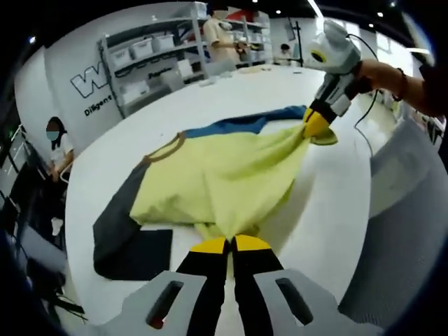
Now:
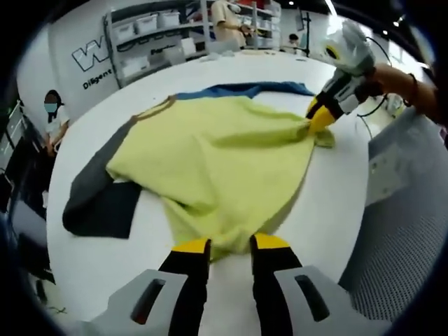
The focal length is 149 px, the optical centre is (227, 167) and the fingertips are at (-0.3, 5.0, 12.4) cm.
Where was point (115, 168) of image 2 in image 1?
[139, 214]
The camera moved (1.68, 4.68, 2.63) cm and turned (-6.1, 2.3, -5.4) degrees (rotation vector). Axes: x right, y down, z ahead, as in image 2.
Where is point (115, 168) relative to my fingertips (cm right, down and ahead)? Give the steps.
In image 1: (139, 214)
Lens distortion: too large to triangulate
Depth ≈ 19.6 cm
Right of the camera ≈ -18.6 cm
Down from the camera ≈ 0.1 cm
Offset = (right, down, depth) - fingertips = (-18.6, 0.1, 19.6) - (-0.3, 5.0, 12.4) = (-18.3, -4.9, 7.2) cm
Would the fingertips close on that exact spot? no
